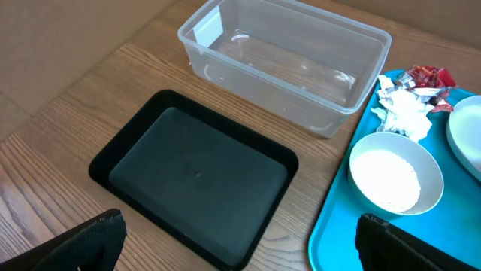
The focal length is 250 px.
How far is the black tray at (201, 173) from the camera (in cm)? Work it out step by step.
Physical span ≈ 27.1 cm
Edge pixels: (116, 135), (270, 217)
Apparent span = √((270 − 116)² + (217 − 135)²) = 174 px
Depth = focal length × physical span / apparent span = 250 × 27.1 / 174 = 38.9 cm
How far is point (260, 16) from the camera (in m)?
0.49
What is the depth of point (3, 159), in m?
0.42
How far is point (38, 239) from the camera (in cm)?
35.3
